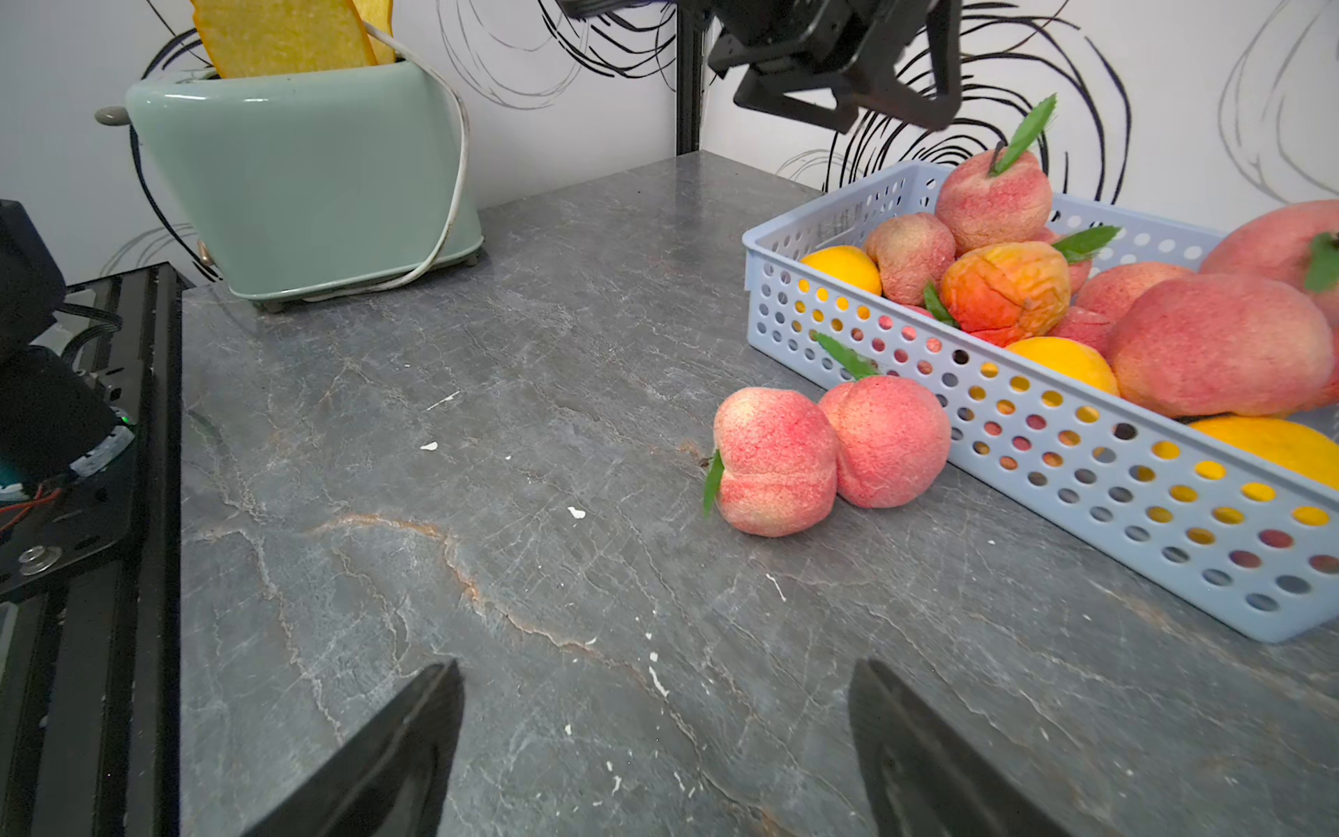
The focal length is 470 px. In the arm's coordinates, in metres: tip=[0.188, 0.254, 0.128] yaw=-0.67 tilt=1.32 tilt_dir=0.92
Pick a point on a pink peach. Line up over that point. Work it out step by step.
Pink peach: pixel (890, 423)
Where the gripper would land: (672, 826)
Error right in the image: about 0.114 m
Error up in the image: about 0.138 m
Image right, in the arm's axes = (cos(yaw), sin(yaw)) = (cos(-0.67), sin(-0.67)) = (0.784, -0.621)
Image up, in the arm's axes = (-sin(yaw), cos(yaw)) = (0.621, 0.784)
Move = error right * image right + error up * image up = 0.114 * (0.784, -0.621) + 0.138 * (0.621, 0.784) = (0.175, 0.037) m
Goal = tip + move = (0.188, 0.254) + (0.175, 0.037) = (0.363, 0.291) m
Length of the move = sqrt(0.175^2 + 0.037^2) = 0.179 m
Lined up to begin with (within 0.02 m)? 0.179 >= 0.02, so no
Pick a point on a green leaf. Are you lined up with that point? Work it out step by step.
Green leaf: pixel (1034, 123)
Where the gripper would land: (672, 826)
Error right in the image: about 0.253 m
Error up in the image: about 0.322 m
Image right, in the arm's axes = (cos(yaw), sin(yaw)) = (cos(-0.67), sin(-0.67)) = (0.784, -0.621)
Image up, in the arm's axes = (-sin(yaw), cos(yaw)) = (0.621, 0.784)
Move = error right * image right + error up * image up = 0.253 * (0.784, -0.621) + 0.322 * (0.621, 0.784) = (0.398, 0.095) m
Goal = tip + move = (0.188, 0.254) + (0.398, 0.095) = (0.586, 0.349) m
Length of the move = sqrt(0.398^2 + 0.095^2) = 0.409 m
Lined up (within 0.02 m)? 0.409 >= 0.02, so no
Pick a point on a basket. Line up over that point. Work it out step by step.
Basket: pixel (1201, 515)
Where the gripper would land: (672, 826)
Error right in the image: about 0.236 m
Error up in the image: about 0.092 m
Image right, in the arm's axes = (cos(yaw), sin(yaw)) = (cos(-0.67), sin(-0.67)) = (0.784, -0.621)
Image up, in the arm's axes = (-sin(yaw), cos(yaw)) = (0.621, 0.784)
Move = error right * image right + error up * image up = 0.236 * (0.784, -0.621) + 0.092 * (0.621, 0.784) = (0.242, -0.074) m
Goal = tip + move = (0.188, 0.254) + (0.242, -0.074) = (0.430, 0.180) m
Length of the move = sqrt(0.242^2 + (-0.074)^2) = 0.253 m
Lined up to begin with (within 0.02 m)? 0.253 >= 0.02, so no
